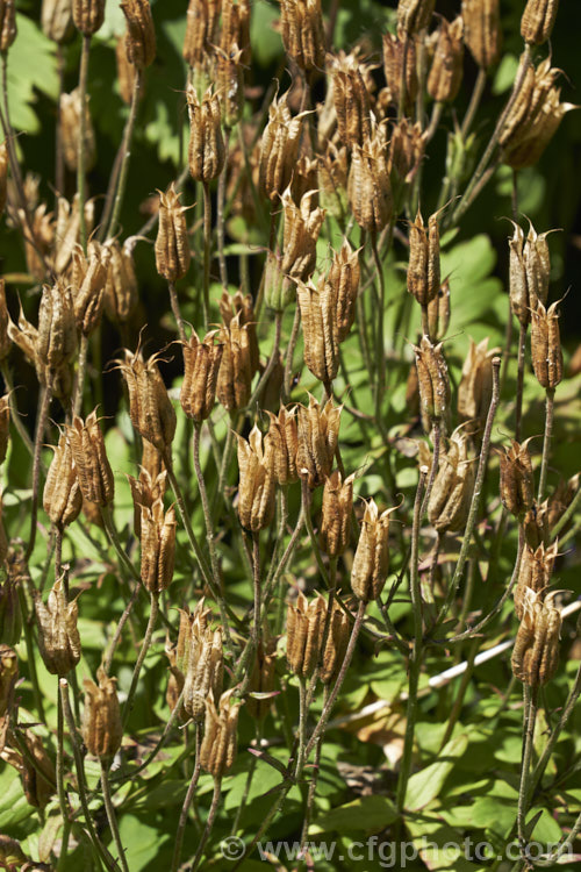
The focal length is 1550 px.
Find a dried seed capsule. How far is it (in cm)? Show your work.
Pixel: (320, 329)
Edge pixels: (321, 277), (329, 394)
Apparent size = sqrt((329 - 321)^2 + (394 - 277)^2) = 117 px
Real size ≈ 2.4 cm
Depth = focal length * real size / apparent size = 1550 * 2.4 / 117 = 31.8 cm
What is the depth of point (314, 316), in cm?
31.6
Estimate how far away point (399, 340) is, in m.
0.478
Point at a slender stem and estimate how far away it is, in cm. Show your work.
Pixel: (415, 648)
Edge pixels: (401, 810), (422, 466)
Apparent size = sqrt((422 - 401)^2 + (810 - 466)^2) = 345 px
Real size ≈ 7.6 cm
Depth = focal length * real size / apparent size = 1550 * 7.6 / 345 = 34.1 cm
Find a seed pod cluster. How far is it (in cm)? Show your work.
Pixel: (256, 481)
Edge pixels: (255, 426), (257, 531)
Apparent size = sqrt((257 - 255)^2 + (531 - 426)^2) = 105 px
Real size ≈ 2.1 cm
Depth = focal length * real size / apparent size = 1550 * 2.1 / 105 = 31.0 cm
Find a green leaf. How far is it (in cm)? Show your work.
Pixel: (435, 774)
Edge pixels: (407, 807), (466, 735)
Apparent size = sqrt((466 - 407)^2 + (807 - 735)^2) = 93 px
Real size ≈ 2.2 cm
Depth = focal length * real size / apparent size = 1550 * 2.2 / 93 = 36.7 cm
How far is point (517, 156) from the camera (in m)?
0.383
